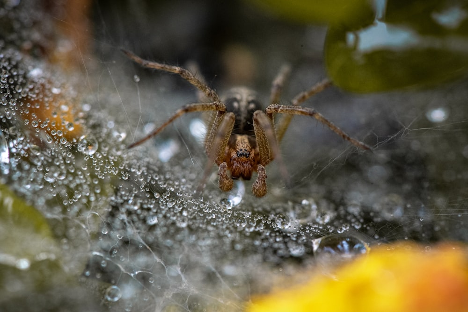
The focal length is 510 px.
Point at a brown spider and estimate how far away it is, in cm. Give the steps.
Location: (238, 126)
Edges: (122, 50), (369, 149)
Apparent size = √((369 − 122)² + (149 − 50)²) = 266 px
Actual size ≈ 2.8 cm
Distance from the camera = focal length × actual size ÷ apparent size = 510 × 2.8 ÷ 266 = 5.4 cm
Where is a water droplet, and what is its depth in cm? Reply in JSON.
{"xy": [339, 246], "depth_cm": 4.3}
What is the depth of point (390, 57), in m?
0.044
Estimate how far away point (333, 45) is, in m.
0.046
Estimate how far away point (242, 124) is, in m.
0.057
